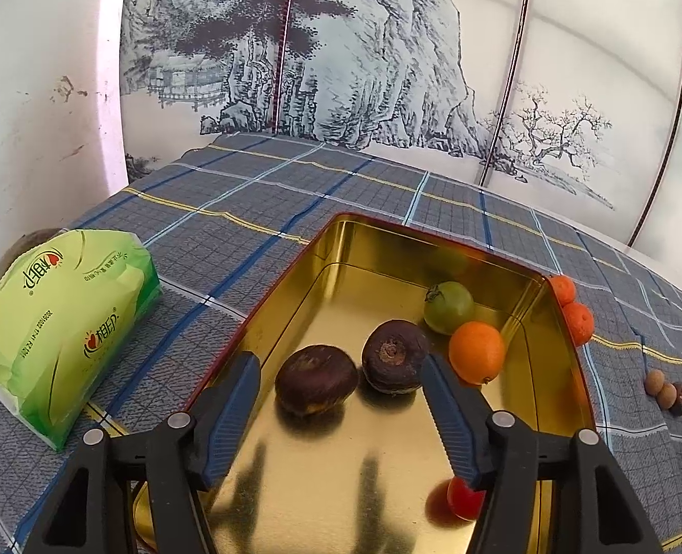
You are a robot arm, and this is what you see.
Distance of the green fruit at column 449, row 307 from the lens? Round it. Spell it out. nineteen centimetres
Judging from the image, how far is the small red fruit at column 461, row 498 from the green fruit at column 449, row 307? Round it. Spell it out. twelve centimetres
How far back from the lens is the small red fruit at column 461, row 498? Round it. Spell it out. ten centimetres
